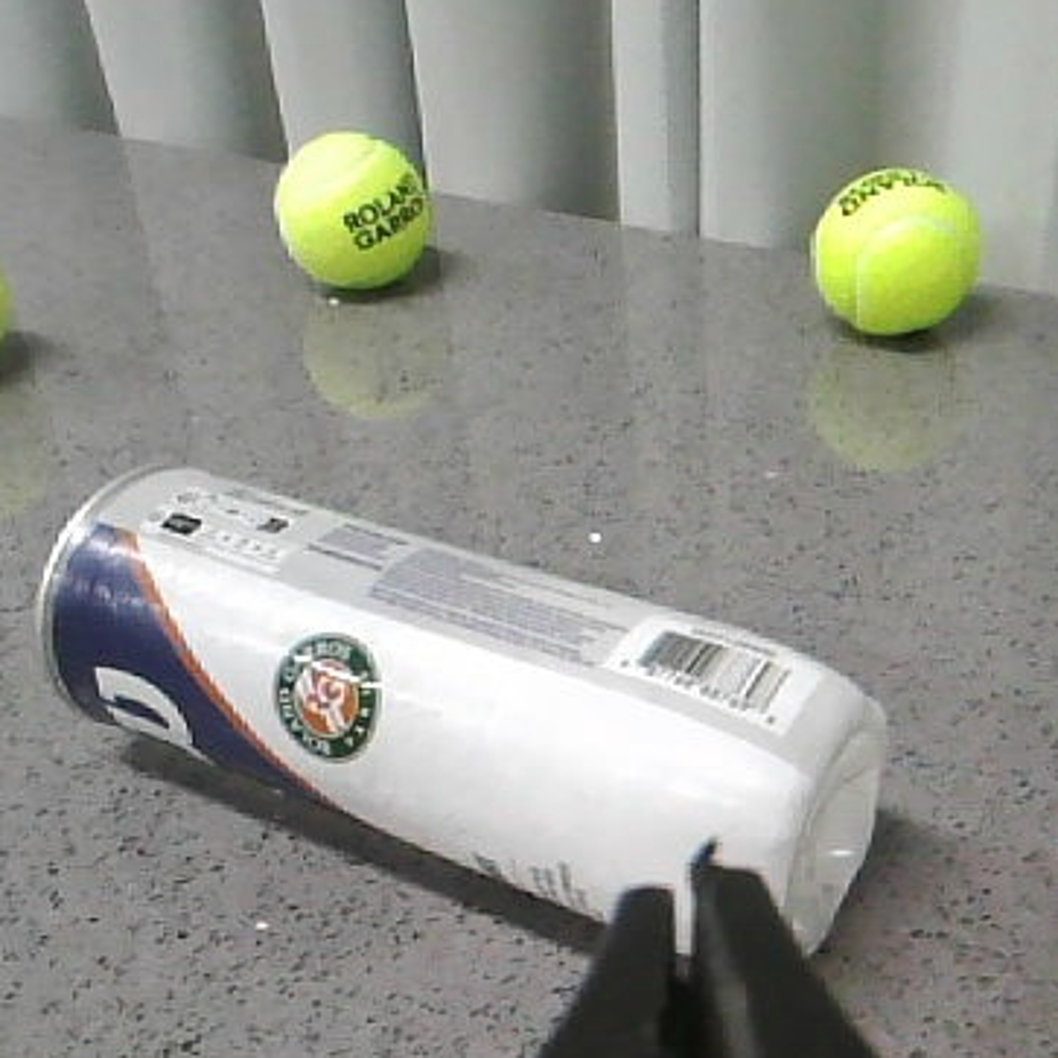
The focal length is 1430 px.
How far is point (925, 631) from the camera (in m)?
0.44
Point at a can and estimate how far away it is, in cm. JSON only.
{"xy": [555, 735], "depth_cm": 30.9}
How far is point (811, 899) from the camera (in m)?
0.32
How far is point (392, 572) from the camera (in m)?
0.34
